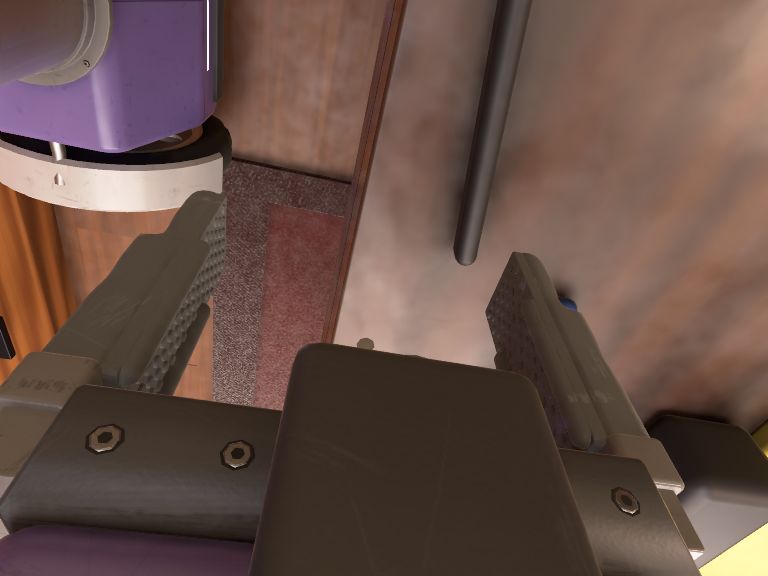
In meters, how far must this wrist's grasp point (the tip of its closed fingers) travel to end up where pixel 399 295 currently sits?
0.056

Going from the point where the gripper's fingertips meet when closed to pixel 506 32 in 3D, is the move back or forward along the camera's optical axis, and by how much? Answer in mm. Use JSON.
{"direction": "back", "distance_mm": 23}

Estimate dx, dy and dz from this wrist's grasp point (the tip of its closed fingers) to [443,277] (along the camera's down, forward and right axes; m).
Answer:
(0.006, 0.047, 0.032)

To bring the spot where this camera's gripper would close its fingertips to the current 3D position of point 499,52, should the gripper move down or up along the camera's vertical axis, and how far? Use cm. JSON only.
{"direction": "up", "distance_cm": 6.1}

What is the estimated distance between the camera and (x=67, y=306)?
114.7cm

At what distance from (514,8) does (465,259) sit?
0.282ft

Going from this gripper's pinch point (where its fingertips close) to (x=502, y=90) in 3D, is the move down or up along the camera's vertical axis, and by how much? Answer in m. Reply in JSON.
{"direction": "up", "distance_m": 0.052}

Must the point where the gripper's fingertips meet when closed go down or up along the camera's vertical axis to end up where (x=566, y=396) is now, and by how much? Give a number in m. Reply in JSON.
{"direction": "down", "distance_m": 0.035}

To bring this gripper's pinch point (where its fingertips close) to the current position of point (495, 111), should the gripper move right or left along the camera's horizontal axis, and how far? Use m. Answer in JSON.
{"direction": "right", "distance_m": 0.042}

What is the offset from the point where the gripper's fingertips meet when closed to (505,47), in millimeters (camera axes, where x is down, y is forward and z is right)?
(-62, -20, 42)

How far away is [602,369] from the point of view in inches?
4.51

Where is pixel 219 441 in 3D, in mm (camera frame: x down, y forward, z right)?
(22, 66, -24)

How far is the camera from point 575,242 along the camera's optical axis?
19.4cm

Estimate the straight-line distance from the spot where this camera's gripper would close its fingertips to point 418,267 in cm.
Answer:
4.9

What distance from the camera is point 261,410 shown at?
0.236ft

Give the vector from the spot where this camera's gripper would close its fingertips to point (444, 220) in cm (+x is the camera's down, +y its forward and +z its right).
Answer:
(-1.7, 3.0, 3.0)

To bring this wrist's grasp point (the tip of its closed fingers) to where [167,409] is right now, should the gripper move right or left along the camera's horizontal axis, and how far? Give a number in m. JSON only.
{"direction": "left", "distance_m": 0.027}

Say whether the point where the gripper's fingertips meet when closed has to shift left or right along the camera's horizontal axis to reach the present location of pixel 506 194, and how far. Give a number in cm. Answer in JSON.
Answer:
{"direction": "right", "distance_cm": 5.4}
